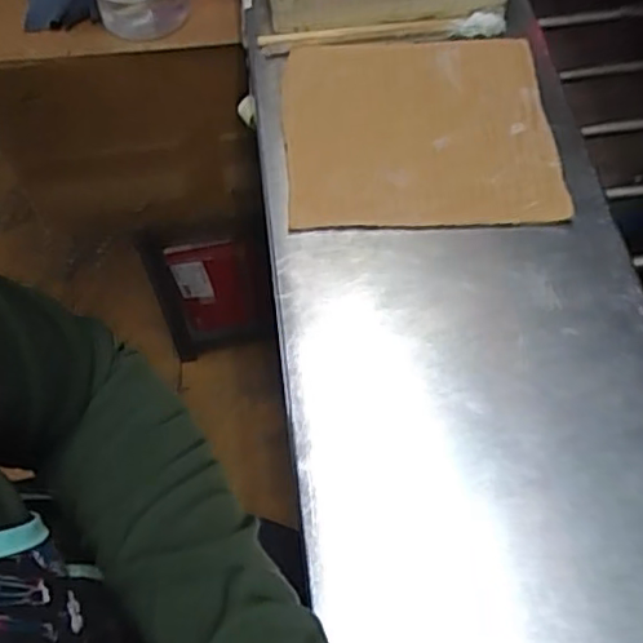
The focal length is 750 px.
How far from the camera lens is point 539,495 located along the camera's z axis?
0.433m

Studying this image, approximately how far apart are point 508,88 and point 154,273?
718 millimetres

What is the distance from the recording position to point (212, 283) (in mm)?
1179

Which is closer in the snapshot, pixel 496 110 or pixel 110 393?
pixel 110 393

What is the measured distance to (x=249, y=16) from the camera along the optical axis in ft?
2.140

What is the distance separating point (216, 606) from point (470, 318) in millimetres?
258

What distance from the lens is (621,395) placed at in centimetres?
46.2

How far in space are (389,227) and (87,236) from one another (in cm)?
61.5

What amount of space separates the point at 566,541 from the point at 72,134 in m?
0.659

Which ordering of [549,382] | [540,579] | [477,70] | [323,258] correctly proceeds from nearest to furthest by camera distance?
1. [540,579]
2. [549,382]
3. [323,258]
4. [477,70]

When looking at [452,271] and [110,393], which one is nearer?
[110,393]

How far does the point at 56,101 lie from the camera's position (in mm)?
767

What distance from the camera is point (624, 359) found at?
1.556 ft

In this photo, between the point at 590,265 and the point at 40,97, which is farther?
the point at 40,97

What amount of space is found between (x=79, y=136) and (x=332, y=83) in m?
0.366

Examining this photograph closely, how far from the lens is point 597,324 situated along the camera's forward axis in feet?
1.591

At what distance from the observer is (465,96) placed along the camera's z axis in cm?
56.2

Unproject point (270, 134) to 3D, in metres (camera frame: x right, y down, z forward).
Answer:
(-0.038, -0.141, 0.560)

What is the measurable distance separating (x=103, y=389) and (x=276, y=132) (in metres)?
0.268

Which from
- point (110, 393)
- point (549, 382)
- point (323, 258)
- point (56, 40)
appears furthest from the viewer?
point (56, 40)

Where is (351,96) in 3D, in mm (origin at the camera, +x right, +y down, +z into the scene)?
(23, -173, 573)

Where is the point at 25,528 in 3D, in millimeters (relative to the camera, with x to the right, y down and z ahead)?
(-107, 74, 268)

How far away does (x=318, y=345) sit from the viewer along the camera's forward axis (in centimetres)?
48.2
